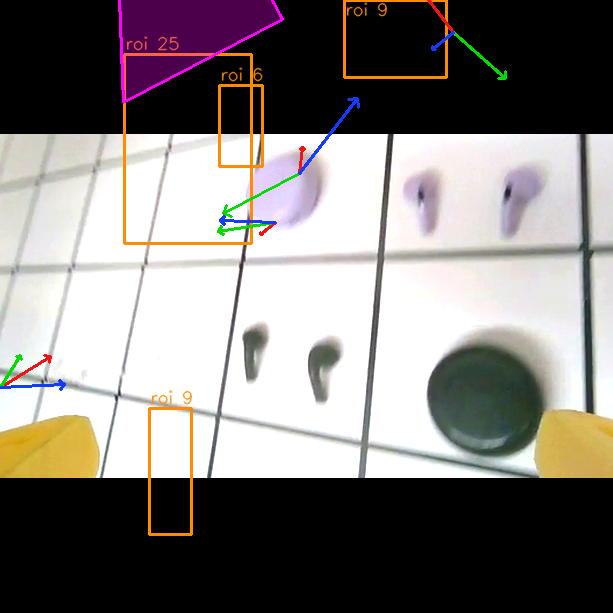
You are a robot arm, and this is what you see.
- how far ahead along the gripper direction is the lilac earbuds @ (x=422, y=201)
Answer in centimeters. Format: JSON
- {"value_cm": 17.3}
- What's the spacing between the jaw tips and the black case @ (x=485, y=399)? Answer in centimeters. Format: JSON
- {"value_cm": 13.0}
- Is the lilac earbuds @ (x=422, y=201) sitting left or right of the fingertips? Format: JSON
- {"value": "right"}
